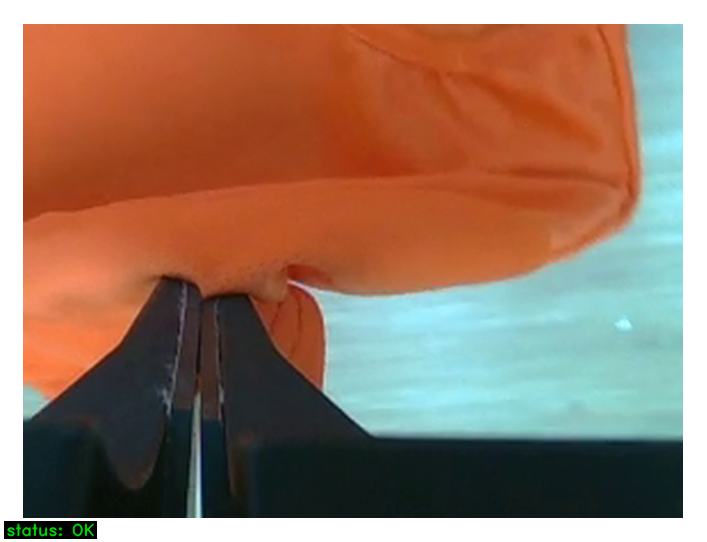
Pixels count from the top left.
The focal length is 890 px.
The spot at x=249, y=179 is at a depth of 30.6 centimeters.
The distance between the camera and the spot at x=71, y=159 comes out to 31.2 centimeters.
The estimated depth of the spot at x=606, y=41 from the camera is 27.1 centimeters.
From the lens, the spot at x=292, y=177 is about 30.4 centimeters away.
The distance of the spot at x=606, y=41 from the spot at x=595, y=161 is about 3.6 centimeters.
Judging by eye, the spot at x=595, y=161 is 28.1 centimeters from the camera.
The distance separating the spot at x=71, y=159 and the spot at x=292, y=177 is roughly 8.2 centimeters.
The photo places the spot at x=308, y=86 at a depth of 29.4 centimeters.
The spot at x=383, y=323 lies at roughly 31.8 centimeters from the camera.
